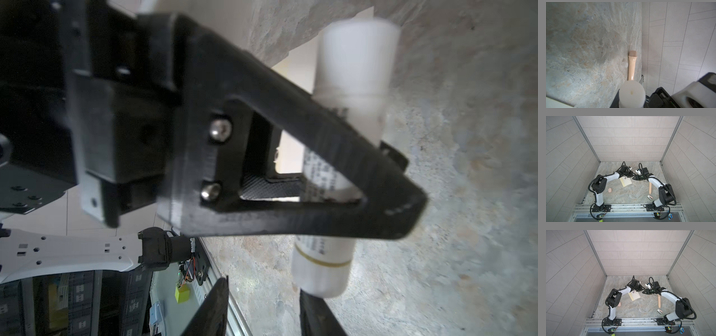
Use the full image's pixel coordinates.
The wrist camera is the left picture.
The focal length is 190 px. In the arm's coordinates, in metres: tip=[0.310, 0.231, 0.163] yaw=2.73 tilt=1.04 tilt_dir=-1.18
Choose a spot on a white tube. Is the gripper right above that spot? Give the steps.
White tube: pixel (349, 87)
Going straight down, the gripper lands at: (371, 252)
Gap right in the picture: about 0.057 m (measured in the arm's xy plane; from this camera angle, the point appears left of the landing spot)
Gap up in the picture: about 0.070 m
Picture right, in the arm's axes = (cos(yaw), sin(yaw)) = (cos(2.73), sin(2.73)) = (-0.916, 0.400)
Picture up, in the arm's axes = (-sin(yaw), cos(yaw)) = (-0.400, -0.916)
Move = gap right * picture right + gap up * picture up = 0.057 * (-0.916, 0.400) + 0.070 * (-0.400, -0.916) = (-0.080, -0.041) m
Target = tip + move = (0.310, 0.231) + (-0.080, -0.041) = (0.230, 0.190) m
Length of the move = sqrt((-0.080)^2 + (-0.041)^2) = 0.090 m
Lined up (within 0.02 m)? 0.090 >= 0.02, so no
